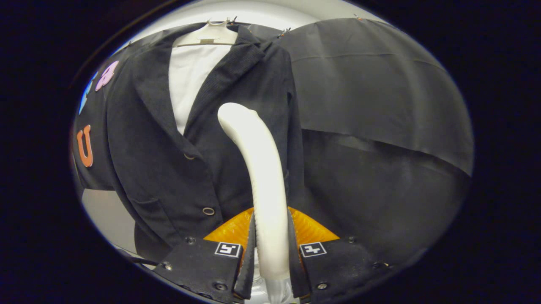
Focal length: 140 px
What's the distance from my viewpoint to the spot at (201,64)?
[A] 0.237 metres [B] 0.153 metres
B
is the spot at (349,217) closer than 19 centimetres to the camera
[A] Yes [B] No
B
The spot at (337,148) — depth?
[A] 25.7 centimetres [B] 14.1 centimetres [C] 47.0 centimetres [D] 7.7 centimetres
C
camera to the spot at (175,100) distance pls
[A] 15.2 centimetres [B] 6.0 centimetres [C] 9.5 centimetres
A
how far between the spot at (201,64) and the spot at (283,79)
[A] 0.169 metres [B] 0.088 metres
A
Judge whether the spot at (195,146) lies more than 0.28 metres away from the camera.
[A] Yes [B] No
B
